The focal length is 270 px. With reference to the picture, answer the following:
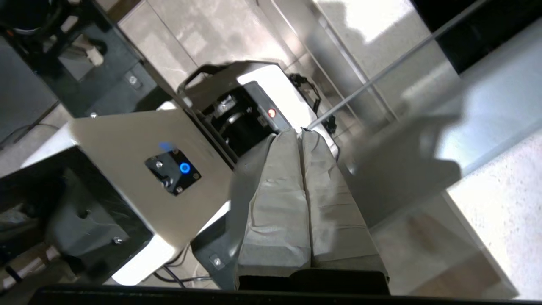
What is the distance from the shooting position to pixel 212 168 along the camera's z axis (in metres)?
0.384

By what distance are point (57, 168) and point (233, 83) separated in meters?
0.840

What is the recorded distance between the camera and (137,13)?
1.188 meters

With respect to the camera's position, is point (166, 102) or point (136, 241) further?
point (166, 102)

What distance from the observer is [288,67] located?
3.639 ft

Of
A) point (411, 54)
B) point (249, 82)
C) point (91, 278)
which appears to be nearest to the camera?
point (91, 278)

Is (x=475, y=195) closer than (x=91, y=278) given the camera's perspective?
No

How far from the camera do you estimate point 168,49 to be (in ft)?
3.932

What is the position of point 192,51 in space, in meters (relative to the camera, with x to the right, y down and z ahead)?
(-0.342, -0.445, 1.181)

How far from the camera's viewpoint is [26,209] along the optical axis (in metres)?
0.175

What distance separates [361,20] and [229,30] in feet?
2.962

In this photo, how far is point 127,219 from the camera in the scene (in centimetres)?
19.6

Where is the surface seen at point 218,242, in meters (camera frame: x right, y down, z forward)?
(-0.088, 0.151, 0.455)

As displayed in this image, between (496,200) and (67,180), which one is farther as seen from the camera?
(496,200)

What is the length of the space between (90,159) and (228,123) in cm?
82.7

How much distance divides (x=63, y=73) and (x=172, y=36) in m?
0.869

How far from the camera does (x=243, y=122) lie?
1022 millimetres

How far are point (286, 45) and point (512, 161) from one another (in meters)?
0.907

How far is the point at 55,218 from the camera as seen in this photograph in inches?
7.29

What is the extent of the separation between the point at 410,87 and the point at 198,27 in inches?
40.90

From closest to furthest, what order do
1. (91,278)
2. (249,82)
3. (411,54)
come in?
(91,278) → (411,54) → (249,82)

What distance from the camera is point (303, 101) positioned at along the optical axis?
0.980 metres

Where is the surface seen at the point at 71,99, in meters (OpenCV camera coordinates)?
(-0.314, -0.085, 0.425)
